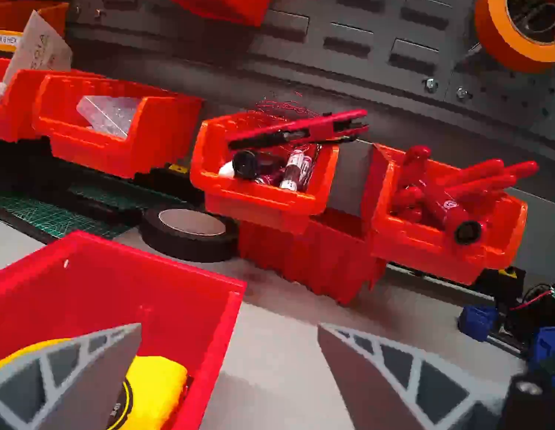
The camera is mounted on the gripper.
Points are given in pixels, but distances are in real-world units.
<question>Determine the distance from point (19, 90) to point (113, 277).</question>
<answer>23.6 cm.</answer>
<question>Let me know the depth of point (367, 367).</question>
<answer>9.0 cm.</answer>
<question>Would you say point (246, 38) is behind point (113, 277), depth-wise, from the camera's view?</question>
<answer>Yes.</answer>
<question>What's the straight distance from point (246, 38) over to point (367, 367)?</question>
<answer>41.4 cm.</answer>
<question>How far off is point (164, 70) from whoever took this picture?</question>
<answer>44.5 cm.</answer>
